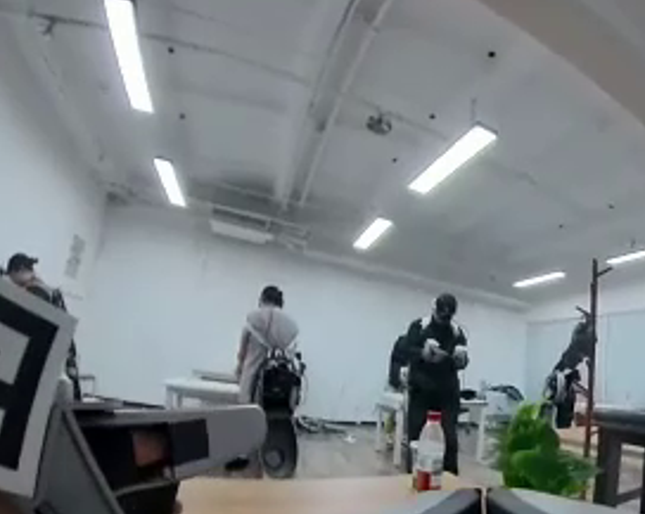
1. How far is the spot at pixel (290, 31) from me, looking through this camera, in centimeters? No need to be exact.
295
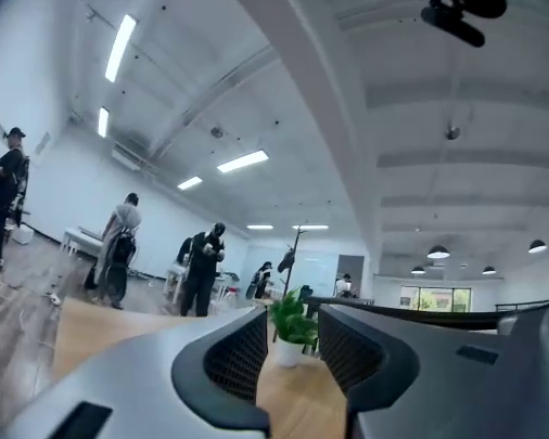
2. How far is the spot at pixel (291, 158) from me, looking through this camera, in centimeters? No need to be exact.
370
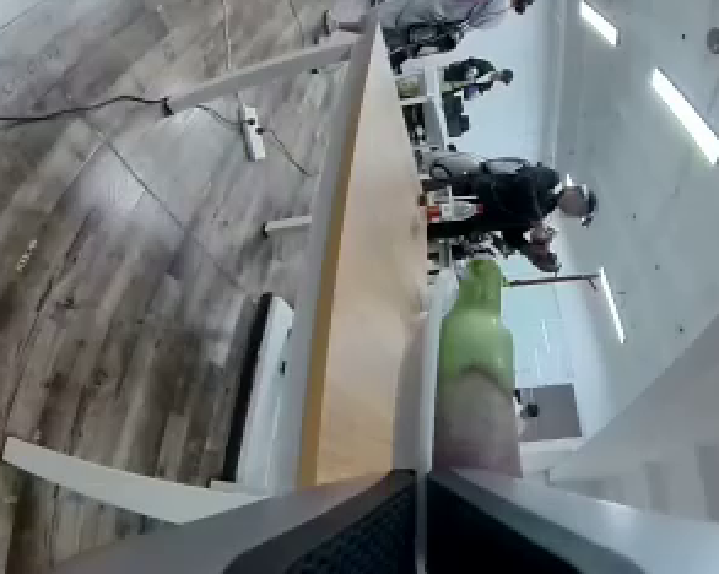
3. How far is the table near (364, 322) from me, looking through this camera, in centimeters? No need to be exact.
60
